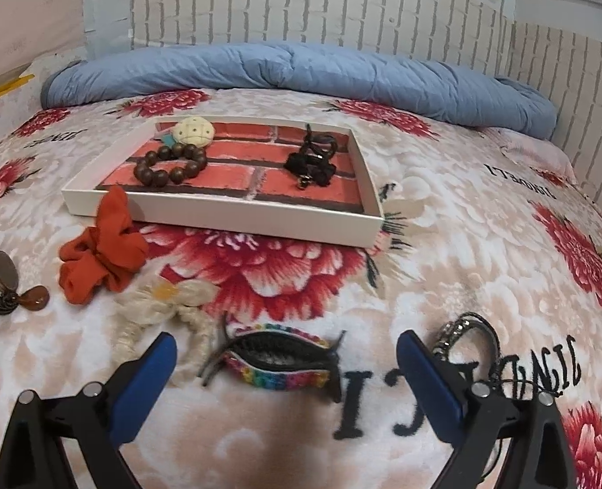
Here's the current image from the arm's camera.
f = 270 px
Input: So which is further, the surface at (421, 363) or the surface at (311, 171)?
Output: The surface at (311, 171).
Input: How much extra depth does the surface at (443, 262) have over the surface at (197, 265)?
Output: 3.6 centimetres.
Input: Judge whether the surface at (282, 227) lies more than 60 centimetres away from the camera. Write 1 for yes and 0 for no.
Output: 0
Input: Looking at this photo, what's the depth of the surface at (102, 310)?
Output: 15.8 centimetres.
